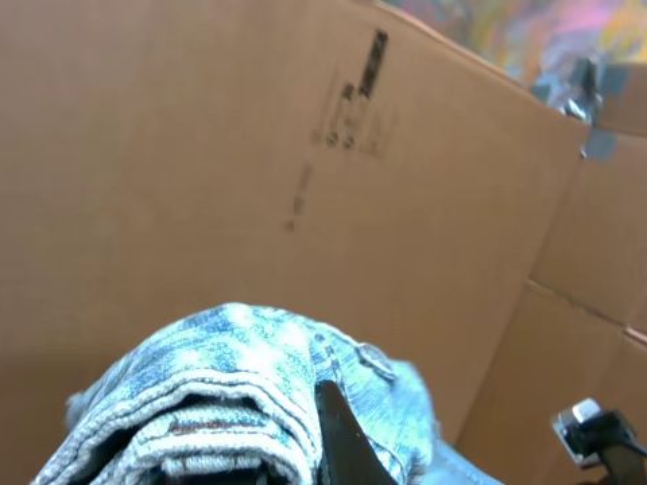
Along the viewing direction, how far away is the spot at (547, 306)? [meters]

The spot at (547, 306) sits 0.871 m from the camera.

Do you think the spot at (74, 178) or the spot at (247, 284) is closer to the camera?

When the spot at (74, 178) and the spot at (247, 284) are compared by distance to the camera, the closer is the spot at (74, 178).

I'd like to know which is nearer the camera: the spot at (130, 27) or the spot at (193, 212).

Between the spot at (130, 27) and the spot at (193, 212), the lens is nearest to the spot at (130, 27).

Report the depth value at the spot at (639, 363). [meters]

The distance between the camera and the spot at (639, 363) comes out to 0.759 m.

Depth reading at the spot at (14, 214)? [meters]

Looking through the camera, the spot at (14, 214) is about 0.305 m away.

How far is the spot at (247, 284) away from the spot at (547, 306)? [meters]

The spot at (547, 306) lies at a distance from the spot at (247, 284) of about 0.658 m.

